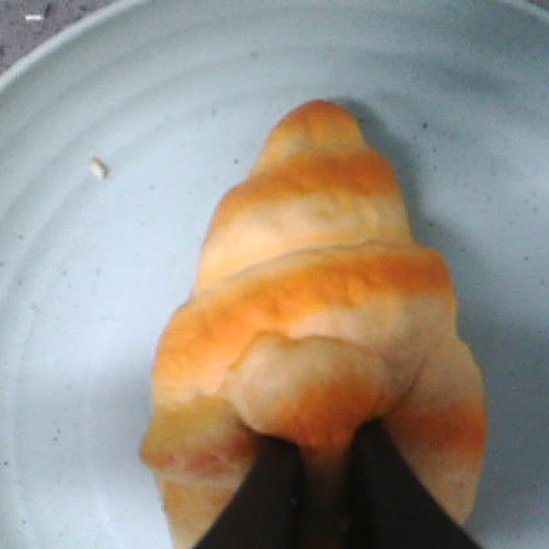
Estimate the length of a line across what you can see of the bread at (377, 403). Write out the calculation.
Actual size ~ 6.6 cm
Edge pixels: (194, 287), (480, 468)
Apparent size = sqrt((480 - 194)**2 + (468 - 287)**2) = 338 px
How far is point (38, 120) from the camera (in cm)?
14.0
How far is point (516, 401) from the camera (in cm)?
16.5
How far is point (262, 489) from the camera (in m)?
0.090
